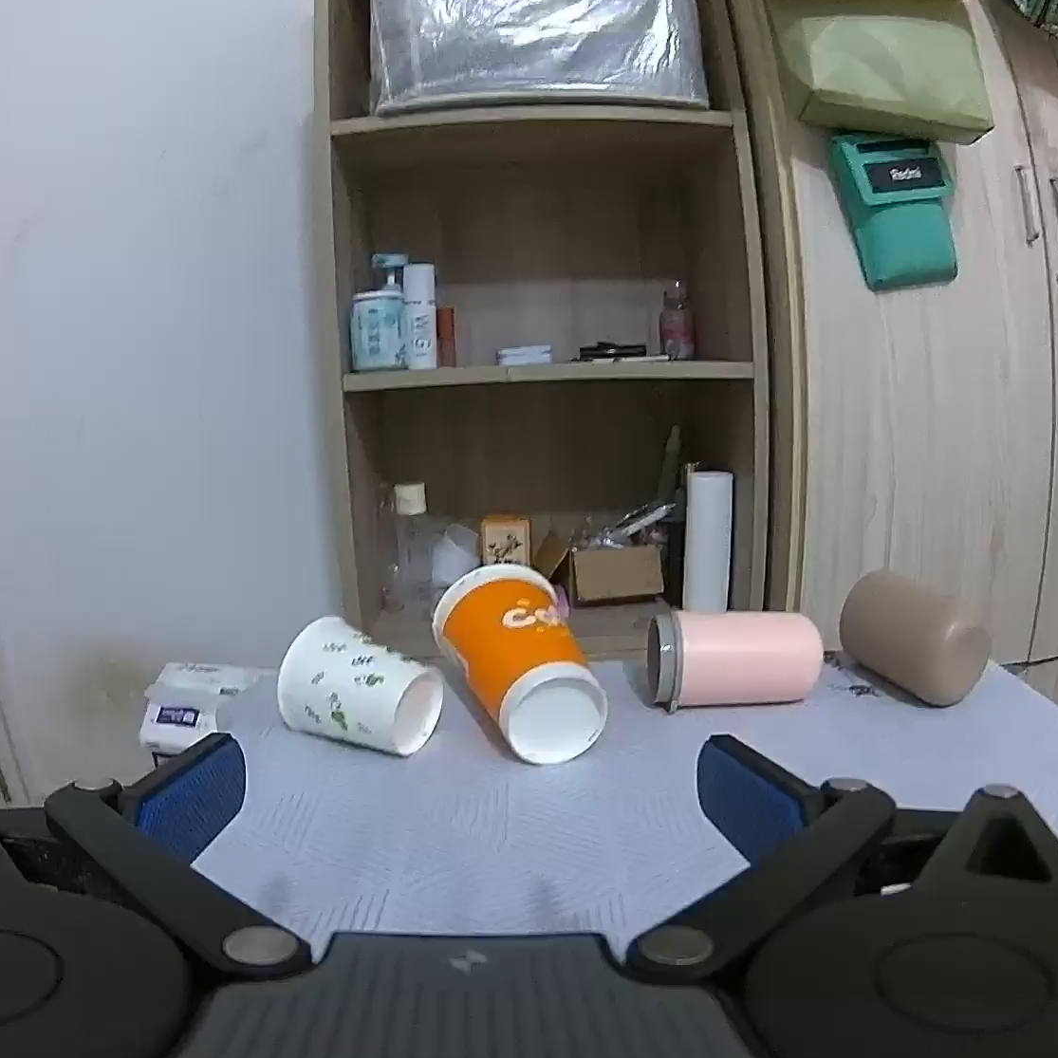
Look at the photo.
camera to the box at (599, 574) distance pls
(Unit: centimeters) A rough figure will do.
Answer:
Maybe 90 centimeters.
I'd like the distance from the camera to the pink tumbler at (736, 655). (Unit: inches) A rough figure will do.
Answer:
It's about 17 inches away.
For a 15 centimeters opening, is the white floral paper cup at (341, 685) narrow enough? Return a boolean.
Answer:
true
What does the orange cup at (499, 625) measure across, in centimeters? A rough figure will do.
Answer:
I'd estimate 7 centimeters.
